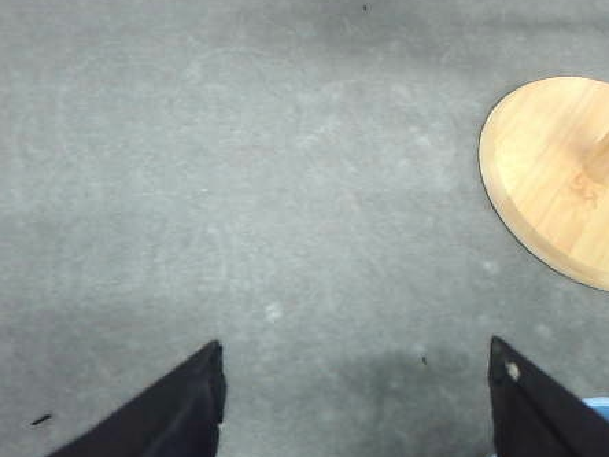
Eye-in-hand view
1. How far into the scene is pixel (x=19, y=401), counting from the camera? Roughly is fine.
Pixel (x=19, y=401) lies at roughly 28 cm from the camera.
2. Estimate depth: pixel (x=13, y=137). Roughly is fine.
Pixel (x=13, y=137) is at a depth of 34 cm.
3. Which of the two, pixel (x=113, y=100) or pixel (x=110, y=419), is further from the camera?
Of pixel (x=113, y=100) and pixel (x=110, y=419), the one with the larger depth is pixel (x=113, y=100).
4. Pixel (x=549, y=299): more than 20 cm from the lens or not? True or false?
true
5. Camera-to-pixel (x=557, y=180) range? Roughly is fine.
The estimated depth of pixel (x=557, y=180) from the camera is 36 cm.
